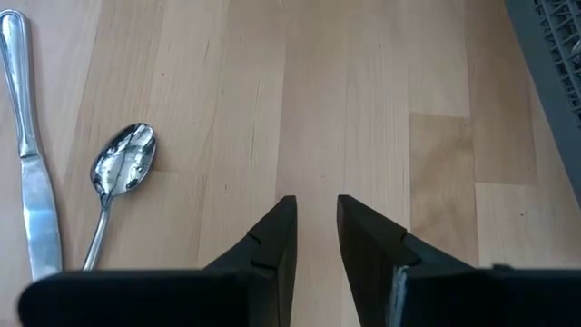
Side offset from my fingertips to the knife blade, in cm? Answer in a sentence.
My estimate is 17.2 centimetres left.
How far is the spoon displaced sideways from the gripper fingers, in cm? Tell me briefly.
12.1 centimetres left to line up with the spoon.
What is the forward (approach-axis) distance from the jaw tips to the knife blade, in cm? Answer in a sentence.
That'd be 7.1 centimetres.
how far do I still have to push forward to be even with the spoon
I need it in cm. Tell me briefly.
Estimated 8.5 centimetres.
